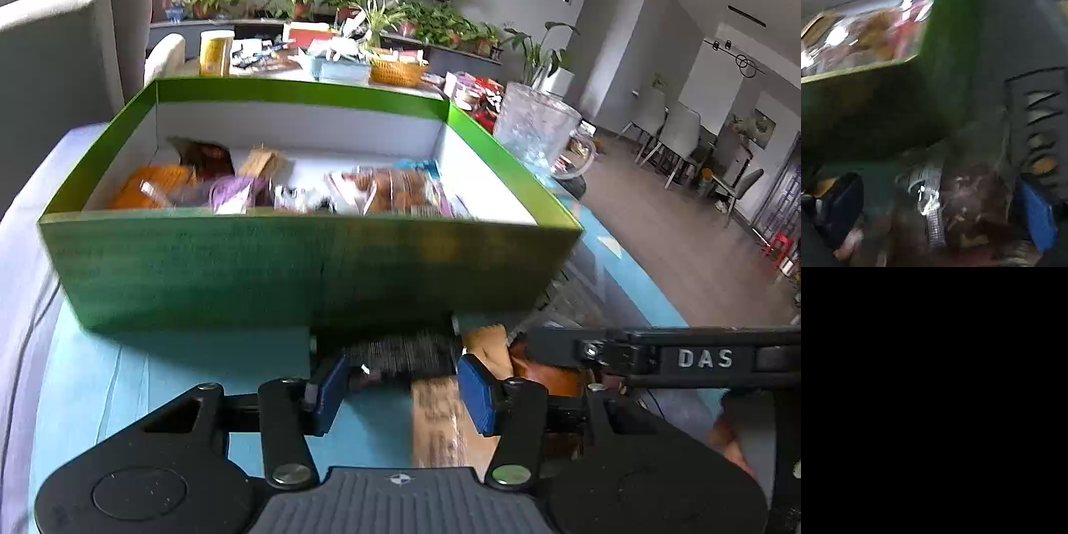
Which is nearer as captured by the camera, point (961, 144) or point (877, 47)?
point (961, 144)

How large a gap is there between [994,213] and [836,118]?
0.093 metres

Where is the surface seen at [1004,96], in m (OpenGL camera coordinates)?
(0.039, 0.021, -0.202)

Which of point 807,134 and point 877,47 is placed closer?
point 807,134

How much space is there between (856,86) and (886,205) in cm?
6.6

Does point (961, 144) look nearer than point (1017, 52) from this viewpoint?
Yes

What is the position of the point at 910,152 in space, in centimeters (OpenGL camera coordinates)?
(-1.2, -1.0, -18.8)

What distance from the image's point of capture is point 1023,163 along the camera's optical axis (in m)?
0.172

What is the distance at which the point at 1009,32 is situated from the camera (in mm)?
236

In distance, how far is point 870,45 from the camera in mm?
229

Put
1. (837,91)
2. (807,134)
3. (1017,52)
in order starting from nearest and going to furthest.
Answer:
(837,91) < (807,134) < (1017,52)

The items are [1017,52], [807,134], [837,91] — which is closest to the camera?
[837,91]

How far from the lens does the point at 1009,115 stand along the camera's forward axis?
19.3 centimetres

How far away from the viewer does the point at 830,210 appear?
0.099 metres

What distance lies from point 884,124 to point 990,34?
114 mm

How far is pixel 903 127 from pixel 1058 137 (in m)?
0.076

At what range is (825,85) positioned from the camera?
0.156 metres

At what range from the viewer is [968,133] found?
175 millimetres

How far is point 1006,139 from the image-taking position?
0.582 ft

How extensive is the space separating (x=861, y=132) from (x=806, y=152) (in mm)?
52

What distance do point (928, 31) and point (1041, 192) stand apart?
84 mm

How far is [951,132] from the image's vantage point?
17.3cm

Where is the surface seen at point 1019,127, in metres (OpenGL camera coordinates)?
(0.044, 0.003, -0.185)
